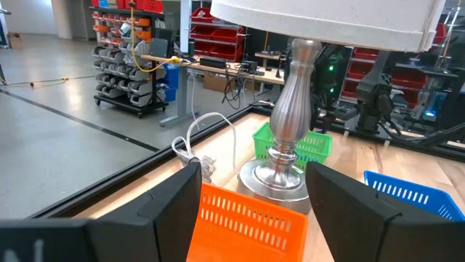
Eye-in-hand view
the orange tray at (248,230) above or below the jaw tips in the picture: below
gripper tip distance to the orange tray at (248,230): 8 in
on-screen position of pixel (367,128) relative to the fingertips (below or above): above
